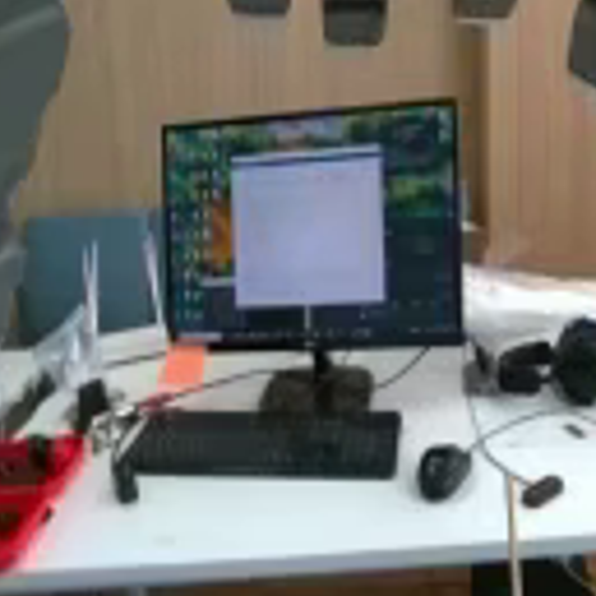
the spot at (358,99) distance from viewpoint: 9.0 feet
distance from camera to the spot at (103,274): 8.9 feet
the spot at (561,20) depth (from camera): 8.1 feet
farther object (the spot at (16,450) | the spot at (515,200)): the spot at (515,200)
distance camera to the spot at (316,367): 4.1 feet
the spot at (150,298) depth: 8.7 feet
